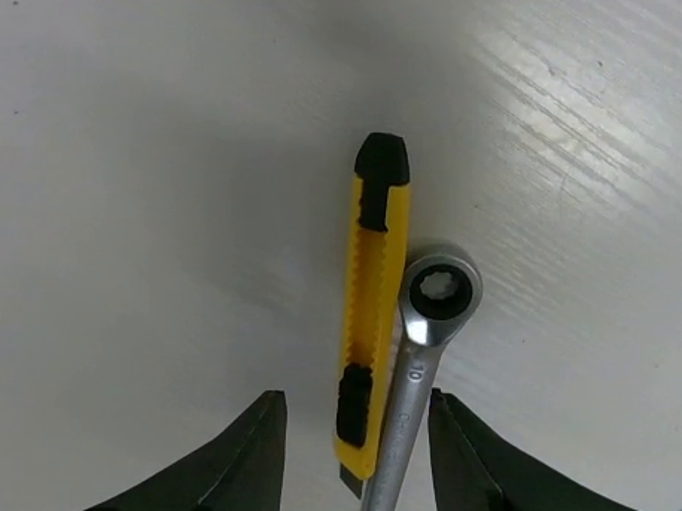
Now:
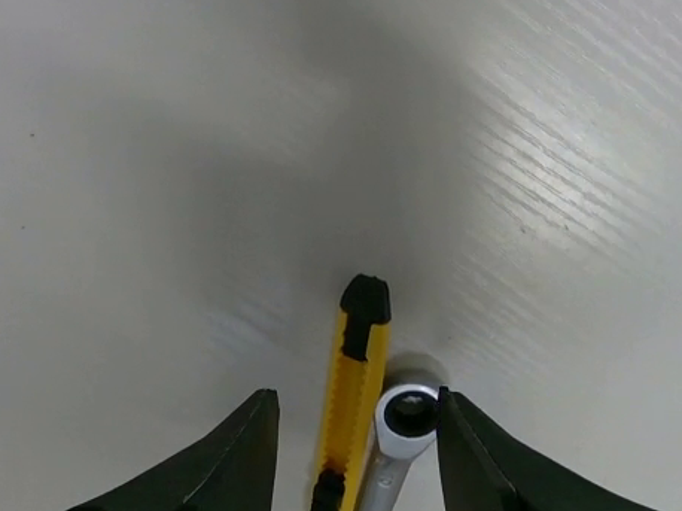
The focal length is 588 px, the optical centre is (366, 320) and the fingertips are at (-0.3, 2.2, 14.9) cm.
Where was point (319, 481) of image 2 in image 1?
[344, 377]
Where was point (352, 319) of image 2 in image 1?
[367, 185]
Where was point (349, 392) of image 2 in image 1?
[370, 270]
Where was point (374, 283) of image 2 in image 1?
[389, 140]
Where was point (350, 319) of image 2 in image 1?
[366, 185]
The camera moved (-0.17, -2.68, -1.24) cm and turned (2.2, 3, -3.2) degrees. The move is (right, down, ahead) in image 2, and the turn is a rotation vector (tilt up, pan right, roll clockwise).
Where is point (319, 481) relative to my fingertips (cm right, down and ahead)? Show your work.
Match in image 1: (344, 377)
Lens distortion: small
Without the rotation = (344, 377) rotated by (-2.2, -3, 3.2) degrees = (309, 398)
Disparity in y = 398 - 481 = -83 px
Pixels from centre = 398 - 320 = 78 px
Depth = (focal length * move down - pixels from centre * move ahead) / disparity = (588 * (-2.68) - 78 * (-1.24)) / (-83) = (-1575.84 - (-96.72)) / (-83) = -1479.12 / (-83) = 17.8 cm
Right of the camera = (x - centre x) * depth / focal length = (319 - 366) * 17.8 / 588 = -1.4 cm
Down from the camera = (y - centre y) * depth / focal length = (481 - 320) * 17.8 / 588 = 4.9 cm
From the fingertips = (right, down, depth) - fingertips = (-1.4, 4.9, 17.8) - (-0.3, 2.2, 14.9) = (-1.1, 2.7, 2.9) cm
Is that point where the fingertips would close? no
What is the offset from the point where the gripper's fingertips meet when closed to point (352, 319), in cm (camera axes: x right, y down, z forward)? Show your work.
Match in image 1: (367, 185)
Lens distortion: small
Without the rotation = (367, 185) rotated by (-2.2, -3, 3.2) degrees = (343, 208)
Disparity in y = 208 - 319 = -111 px
Pixels from centre = 208 - 320 = -112 px
Depth = (focal length * move down - pixels from centre * move ahead) / disparity = (588 * (-2.68) - (-112) * (-1.24)) / (-111) = (-1575.84 - 138.88) / (-111) = -1714.72 / (-111) = 15.4 cm
Right of the camera = (x - centre x) * depth / focal length = (352 - 366) * 15.4 / 588 = -0.4 cm
Down from the camera = (y - centre y) * depth / focal length = (319 - 320) * 15.4 / 588 = 0.0 cm
From the fingertips = (right, down, depth) - fingertips = (-0.4, 0.0, 15.4) - (-0.3, 2.2, 14.9) = (-0.1, -2.2, 0.5) cm
Is that point where the fingertips would close? no
